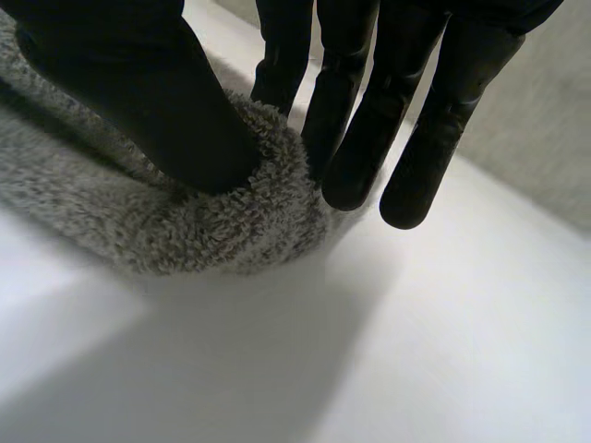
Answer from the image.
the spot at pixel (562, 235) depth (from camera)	478 mm.
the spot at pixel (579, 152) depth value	529 mm.
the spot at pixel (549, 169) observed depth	552 mm.
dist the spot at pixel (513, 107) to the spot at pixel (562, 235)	210 mm.
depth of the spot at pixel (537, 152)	555 mm.
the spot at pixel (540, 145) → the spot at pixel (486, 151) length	75 mm.
